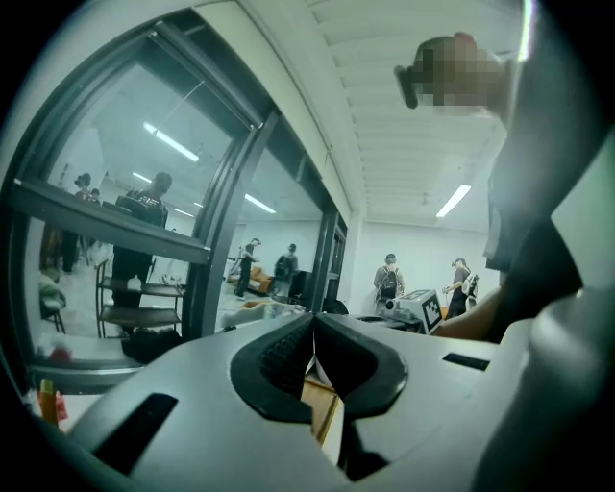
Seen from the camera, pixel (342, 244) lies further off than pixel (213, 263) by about 2.50 meters.
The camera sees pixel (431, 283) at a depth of 2.97 meters.
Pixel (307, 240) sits 2.20 meters from the camera.
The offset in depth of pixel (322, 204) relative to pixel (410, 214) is -1.03 meters.
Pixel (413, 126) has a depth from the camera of 1.29 meters.
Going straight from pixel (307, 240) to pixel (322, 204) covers 0.62 meters.
